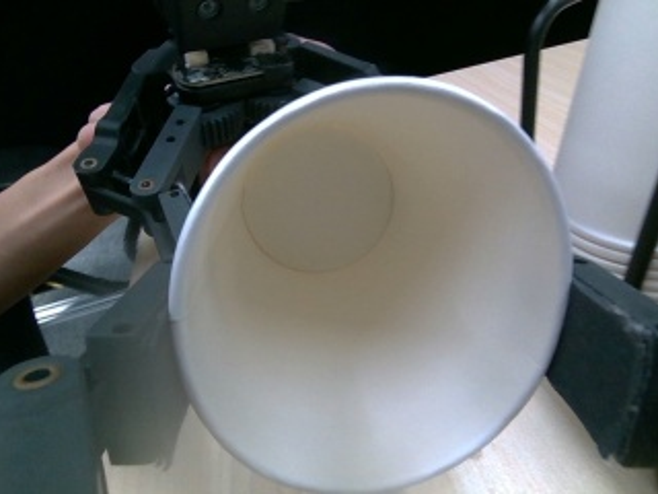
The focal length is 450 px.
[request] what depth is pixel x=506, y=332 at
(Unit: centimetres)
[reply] 9.3 centimetres
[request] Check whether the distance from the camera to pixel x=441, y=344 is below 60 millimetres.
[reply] no
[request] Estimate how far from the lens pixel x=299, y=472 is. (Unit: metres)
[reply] 0.076 metres
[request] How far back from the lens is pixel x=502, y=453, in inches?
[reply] 6.4 inches
